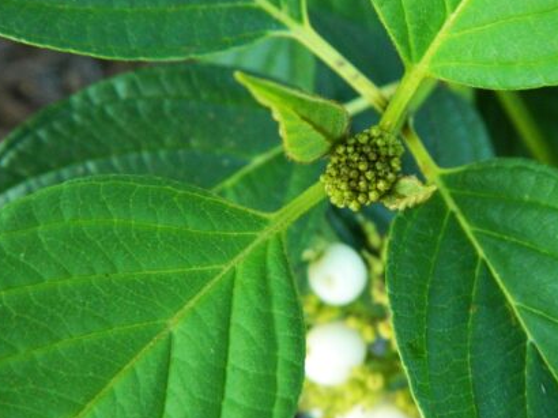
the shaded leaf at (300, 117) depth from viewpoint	6.5 inches
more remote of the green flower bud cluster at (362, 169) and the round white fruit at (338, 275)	The round white fruit
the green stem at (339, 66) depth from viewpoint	7.4 inches
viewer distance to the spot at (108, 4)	7.3 inches
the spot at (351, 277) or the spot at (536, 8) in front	The spot at (536, 8)
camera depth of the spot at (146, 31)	7.4 inches
